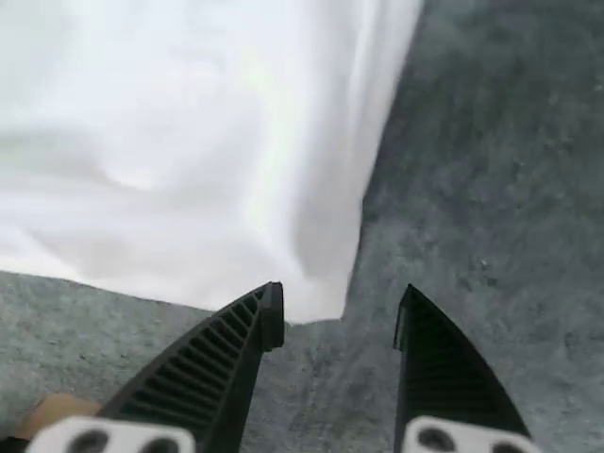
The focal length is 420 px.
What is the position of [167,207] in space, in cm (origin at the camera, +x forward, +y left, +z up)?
(14.4, 4.9, 0.7)

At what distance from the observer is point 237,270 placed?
15.4cm

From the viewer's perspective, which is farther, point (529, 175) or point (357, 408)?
point (357, 408)

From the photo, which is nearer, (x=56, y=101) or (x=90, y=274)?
(x=56, y=101)

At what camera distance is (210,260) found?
15.3 cm

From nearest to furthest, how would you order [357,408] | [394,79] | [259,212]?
[394,79] → [259,212] → [357,408]

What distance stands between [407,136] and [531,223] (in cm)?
5.0

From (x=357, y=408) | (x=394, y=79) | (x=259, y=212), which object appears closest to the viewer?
(x=394, y=79)

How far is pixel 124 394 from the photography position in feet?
0.274

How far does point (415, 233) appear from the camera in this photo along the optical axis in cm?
14.0

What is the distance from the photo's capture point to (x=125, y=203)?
0.476ft

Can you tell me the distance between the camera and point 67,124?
5.22 inches

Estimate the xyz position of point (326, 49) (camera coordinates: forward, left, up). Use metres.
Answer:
(0.115, -0.004, 0.048)

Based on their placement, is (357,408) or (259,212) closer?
(259,212)

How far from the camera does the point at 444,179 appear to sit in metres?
0.130

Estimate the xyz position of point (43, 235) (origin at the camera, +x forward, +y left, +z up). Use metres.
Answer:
(0.155, 0.097, -0.003)

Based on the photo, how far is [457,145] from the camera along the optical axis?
0.124 metres

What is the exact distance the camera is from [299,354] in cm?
17.3

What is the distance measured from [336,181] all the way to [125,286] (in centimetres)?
9.1

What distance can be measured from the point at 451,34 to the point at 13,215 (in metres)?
0.155

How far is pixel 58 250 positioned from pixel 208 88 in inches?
3.46

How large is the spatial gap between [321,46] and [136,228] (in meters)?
0.088
